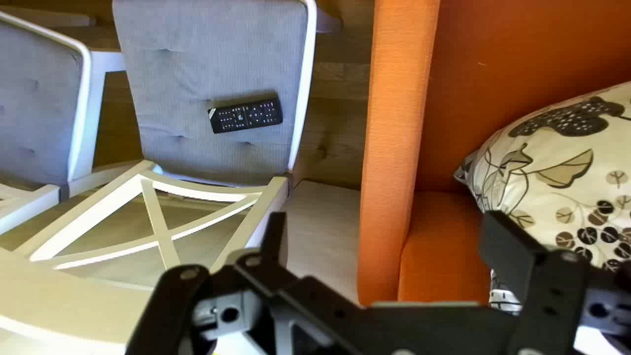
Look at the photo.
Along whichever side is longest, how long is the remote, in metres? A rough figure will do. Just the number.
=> 0.16
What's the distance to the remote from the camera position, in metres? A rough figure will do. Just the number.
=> 0.75
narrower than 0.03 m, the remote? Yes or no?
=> No
